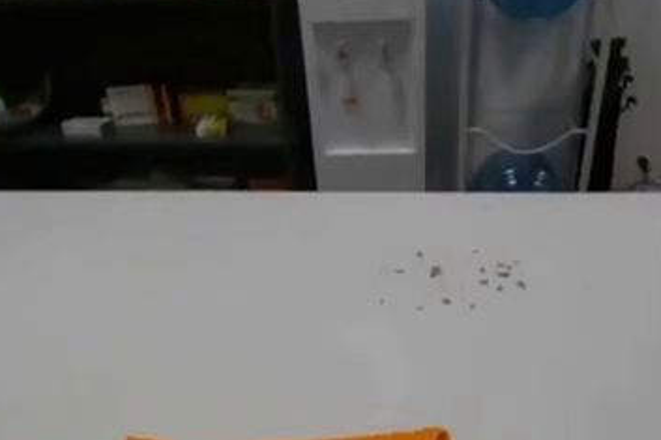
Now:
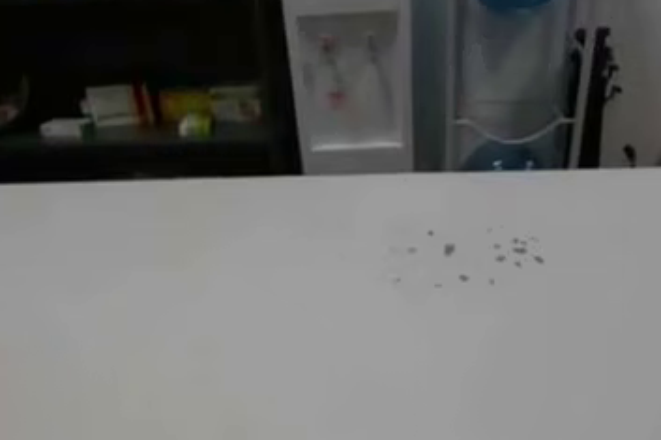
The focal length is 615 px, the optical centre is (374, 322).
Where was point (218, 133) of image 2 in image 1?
[233, 135]
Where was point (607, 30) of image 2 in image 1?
[623, 41]
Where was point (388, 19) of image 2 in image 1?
[402, 27]
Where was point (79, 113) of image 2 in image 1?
[100, 111]
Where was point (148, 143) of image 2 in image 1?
[166, 143]
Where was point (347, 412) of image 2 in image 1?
[327, 432]
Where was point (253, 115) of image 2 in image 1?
[269, 118]
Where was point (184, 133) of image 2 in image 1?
[201, 134]
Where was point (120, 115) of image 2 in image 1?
[140, 114]
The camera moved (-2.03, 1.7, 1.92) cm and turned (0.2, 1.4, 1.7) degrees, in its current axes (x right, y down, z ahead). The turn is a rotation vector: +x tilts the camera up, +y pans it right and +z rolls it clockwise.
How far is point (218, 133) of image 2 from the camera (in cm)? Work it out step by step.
In image 1: (233, 135)
Lens distortion: small
Corrected for the turn = (233, 135) rotated by (-0.2, -1.4, -1.7) degrees = (212, 141)
Disparity in y = 141 - 133 = 8 px, too small to triangulate
Depth ~ 173.4 cm
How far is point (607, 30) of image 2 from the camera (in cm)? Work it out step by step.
In image 1: (623, 41)
Lens distortion: small
Corrected for the turn = (623, 41) rotated by (-0.2, -1.4, -1.7) degrees = (597, 39)
Disparity in x = 597 - 607 = -10 px
Pixels from centre = 597 - 374 = 223 px
Depth = (focal length * move right - pixels from centre * move ahead) / disparity = (615 * (-2.03) - 223 * 1.92) / (-10) = (-1248.45 - 428.16) / (-10) = -1676.61 / (-10) = 167.7 cm
